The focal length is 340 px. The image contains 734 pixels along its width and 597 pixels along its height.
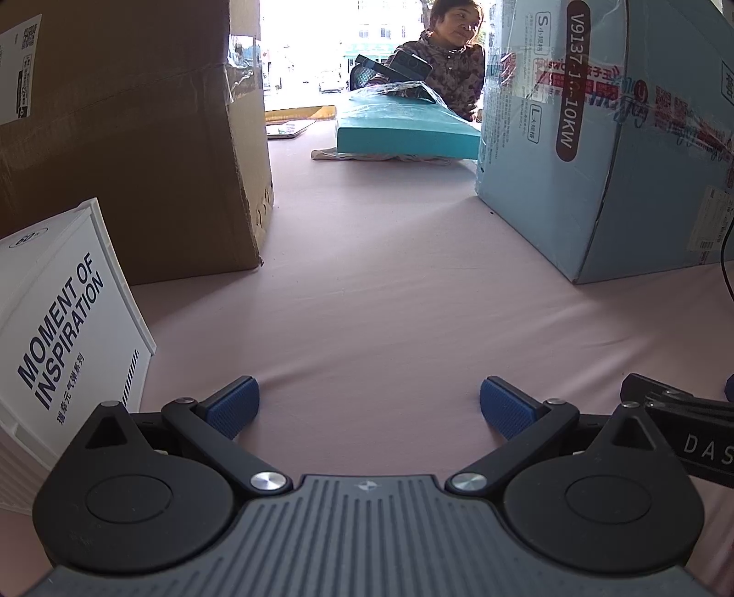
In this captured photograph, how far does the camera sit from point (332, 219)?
0.297 metres

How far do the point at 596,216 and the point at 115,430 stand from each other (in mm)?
265

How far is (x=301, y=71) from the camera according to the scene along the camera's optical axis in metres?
2.630

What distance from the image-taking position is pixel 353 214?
1.006 ft

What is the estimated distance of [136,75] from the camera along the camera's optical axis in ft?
0.425

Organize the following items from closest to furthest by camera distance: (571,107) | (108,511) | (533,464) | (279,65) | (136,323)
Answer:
1. (108,511)
2. (533,464)
3. (136,323)
4. (571,107)
5. (279,65)

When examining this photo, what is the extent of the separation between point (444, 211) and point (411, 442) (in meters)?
0.237

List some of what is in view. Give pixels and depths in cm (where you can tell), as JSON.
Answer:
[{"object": "pink counter", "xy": [390, 298], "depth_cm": 20.9}, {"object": "white box", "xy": [69, 330]}, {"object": "brown carton", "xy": [136, 137], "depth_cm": 15.3}]

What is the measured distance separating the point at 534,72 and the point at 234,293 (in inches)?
10.66

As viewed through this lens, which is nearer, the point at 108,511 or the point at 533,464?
the point at 108,511

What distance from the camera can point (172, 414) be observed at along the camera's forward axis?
7.9 centimetres

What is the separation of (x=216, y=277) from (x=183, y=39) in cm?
16.2

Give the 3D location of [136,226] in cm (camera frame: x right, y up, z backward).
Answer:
(-15.6, 5.0, -19.1)

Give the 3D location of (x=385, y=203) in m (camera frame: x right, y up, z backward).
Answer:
(0.017, 0.095, -0.327)

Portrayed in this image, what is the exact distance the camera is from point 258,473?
0.209 feet

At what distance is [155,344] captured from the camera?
0.175m

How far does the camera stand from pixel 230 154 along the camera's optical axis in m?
0.177

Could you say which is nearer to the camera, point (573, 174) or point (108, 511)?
point (108, 511)
